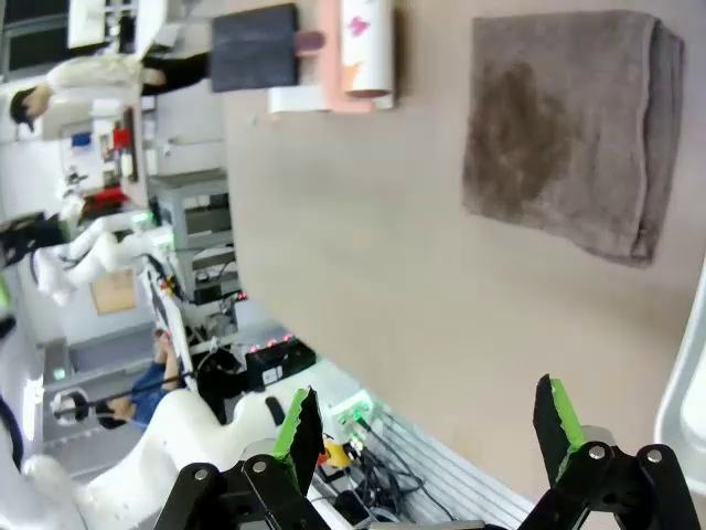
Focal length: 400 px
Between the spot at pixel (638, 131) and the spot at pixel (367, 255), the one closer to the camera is the spot at pixel (638, 131).
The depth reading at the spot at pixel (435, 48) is 30.4 centimetres.
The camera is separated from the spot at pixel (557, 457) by 9.8 centimetres.
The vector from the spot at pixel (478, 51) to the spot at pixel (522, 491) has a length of 39.6 centimetres.
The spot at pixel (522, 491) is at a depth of 33.1 centimetres.
